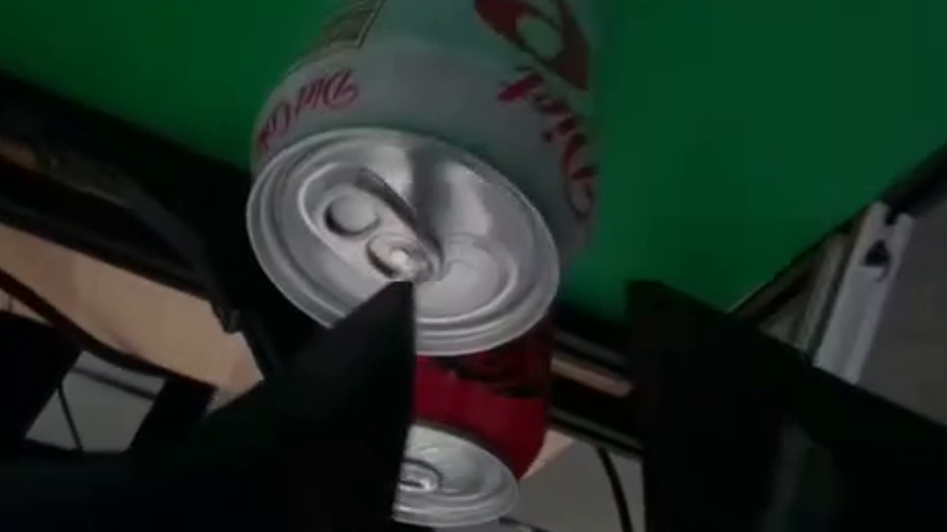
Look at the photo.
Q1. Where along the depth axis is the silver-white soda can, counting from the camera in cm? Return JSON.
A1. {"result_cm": 9.8}

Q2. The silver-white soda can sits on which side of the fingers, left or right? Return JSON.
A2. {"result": "left"}

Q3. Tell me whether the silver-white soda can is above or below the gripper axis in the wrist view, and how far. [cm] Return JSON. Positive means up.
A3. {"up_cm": 2.8}

